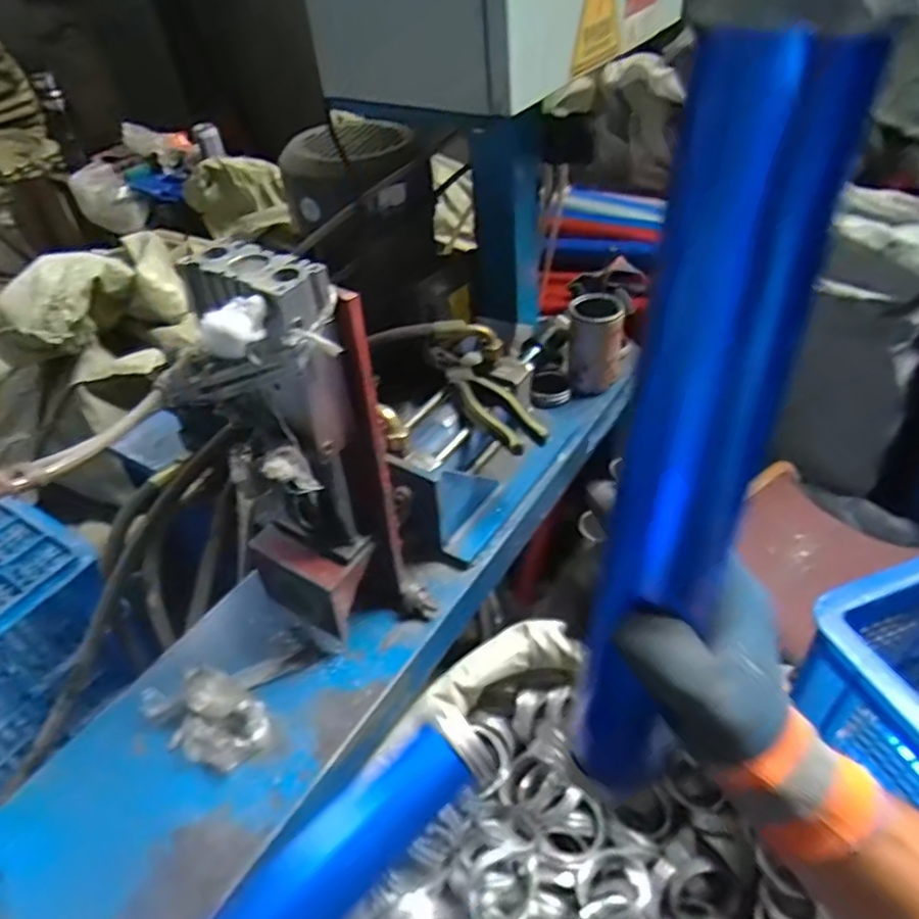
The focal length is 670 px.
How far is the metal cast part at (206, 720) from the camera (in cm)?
54.0
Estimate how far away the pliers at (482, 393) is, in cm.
71.3
